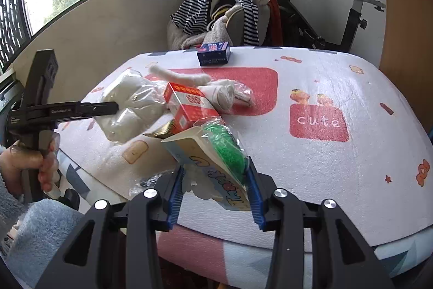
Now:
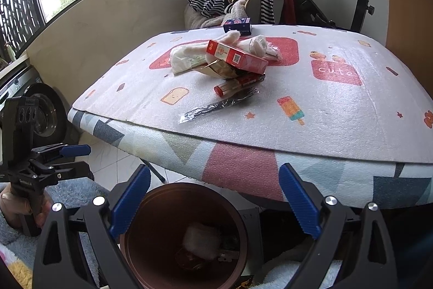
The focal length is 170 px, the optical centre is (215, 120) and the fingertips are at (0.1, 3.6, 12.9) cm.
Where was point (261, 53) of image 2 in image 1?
[227, 105]
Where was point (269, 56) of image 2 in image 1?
[240, 102]
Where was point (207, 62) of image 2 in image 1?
[169, 109]
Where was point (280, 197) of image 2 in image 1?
[225, 281]
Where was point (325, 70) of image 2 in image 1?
[306, 121]
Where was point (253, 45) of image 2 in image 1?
[217, 97]
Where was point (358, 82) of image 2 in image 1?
[345, 136]
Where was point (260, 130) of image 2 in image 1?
[213, 213]
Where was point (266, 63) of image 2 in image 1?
[233, 115]
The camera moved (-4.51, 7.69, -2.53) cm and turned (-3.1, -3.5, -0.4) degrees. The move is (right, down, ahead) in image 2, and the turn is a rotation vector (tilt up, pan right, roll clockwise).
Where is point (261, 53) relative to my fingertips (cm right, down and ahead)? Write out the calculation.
Same point in image 1: (227, 105)
Lens distortion: too large to triangulate
Estimated depth ≈ 26.7 cm
Right of the camera ≈ 7.9 cm
Down from the camera ≈ -11.3 cm
From the fingertips = (right, down, depth) - fingertips = (7.9, -11.3, 26.7) - (0.1, 3.6, 12.9) = (7.8, -14.9, 13.8) cm
Between the fingers? no
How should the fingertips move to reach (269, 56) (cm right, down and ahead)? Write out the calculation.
Same point in image 1: (240, 102)
Lens distortion: too large to triangulate
Estimated depth ≈ 29.8 cm
Right of the camera ≈ 10.4 cm
Down from the camera ≈ -12.1 cm
From the fingertips = (right, down, depth) - fingertips = (10.4, -12.1, 29.8) - (0.1, 3.6, 12.9) = (10.3, -15.7, 16.9) cm
Between the fingers? no
